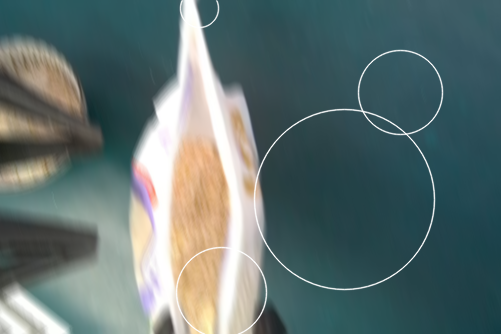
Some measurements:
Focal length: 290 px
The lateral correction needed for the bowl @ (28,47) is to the left.
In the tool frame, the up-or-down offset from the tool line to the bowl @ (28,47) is 6 centimetres up.
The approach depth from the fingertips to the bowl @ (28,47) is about 20 centimetres.
